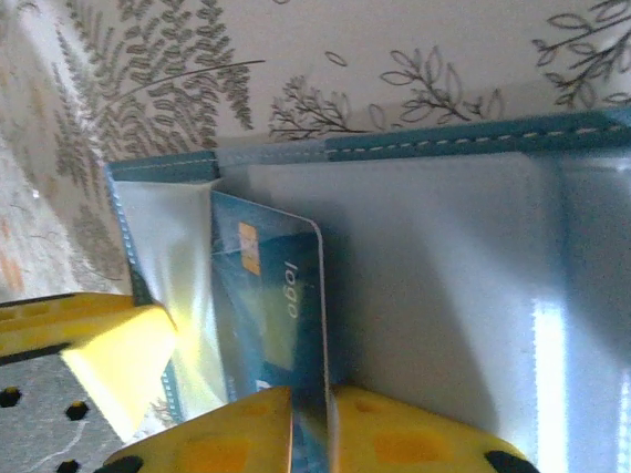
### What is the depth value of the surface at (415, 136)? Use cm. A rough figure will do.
8 cm

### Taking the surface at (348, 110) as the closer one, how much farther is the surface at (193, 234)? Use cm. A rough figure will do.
4 cm

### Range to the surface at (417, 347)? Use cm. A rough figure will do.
8 cm

